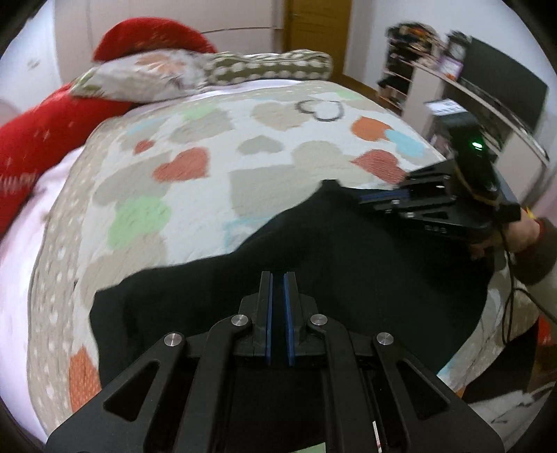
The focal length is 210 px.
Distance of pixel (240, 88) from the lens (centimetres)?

Approximately 52.4cm.

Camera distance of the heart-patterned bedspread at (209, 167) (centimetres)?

Approximately 28.3cm.

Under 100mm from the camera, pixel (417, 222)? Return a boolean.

False

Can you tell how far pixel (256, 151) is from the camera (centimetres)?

Approximately 30.8cm.

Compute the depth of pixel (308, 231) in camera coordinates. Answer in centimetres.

Approximately 18.3cm.

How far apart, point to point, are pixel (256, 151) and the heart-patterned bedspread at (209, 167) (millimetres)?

Approximately 75mm.

